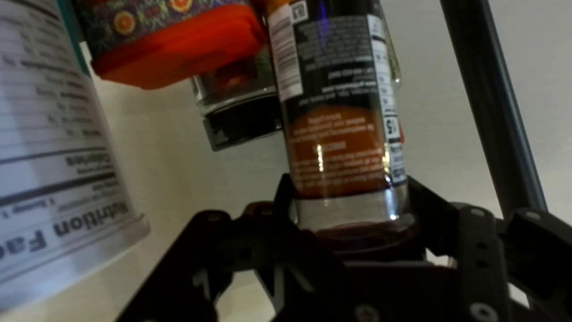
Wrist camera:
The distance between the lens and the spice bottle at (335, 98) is 12.0 centimeters.
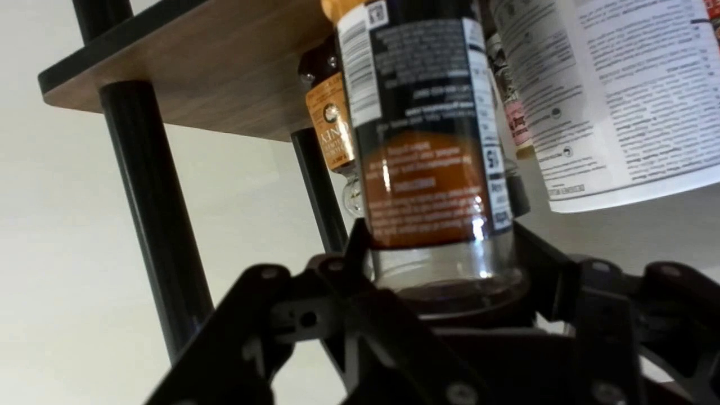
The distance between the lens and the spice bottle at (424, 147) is 12.5 centimeters.
